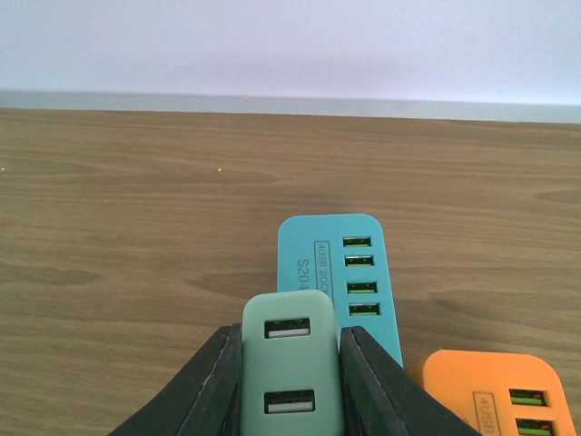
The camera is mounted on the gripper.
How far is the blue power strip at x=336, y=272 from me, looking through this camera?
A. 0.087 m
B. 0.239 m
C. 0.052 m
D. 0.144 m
D
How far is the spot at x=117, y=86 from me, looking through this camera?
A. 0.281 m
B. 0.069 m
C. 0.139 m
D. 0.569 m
A
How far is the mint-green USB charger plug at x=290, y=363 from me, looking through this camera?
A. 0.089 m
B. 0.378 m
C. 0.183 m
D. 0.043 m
A
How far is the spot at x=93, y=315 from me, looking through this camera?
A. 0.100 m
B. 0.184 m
B
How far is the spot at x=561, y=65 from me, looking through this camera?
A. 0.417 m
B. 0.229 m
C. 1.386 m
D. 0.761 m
B
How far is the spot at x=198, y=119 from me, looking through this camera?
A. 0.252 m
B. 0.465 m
A
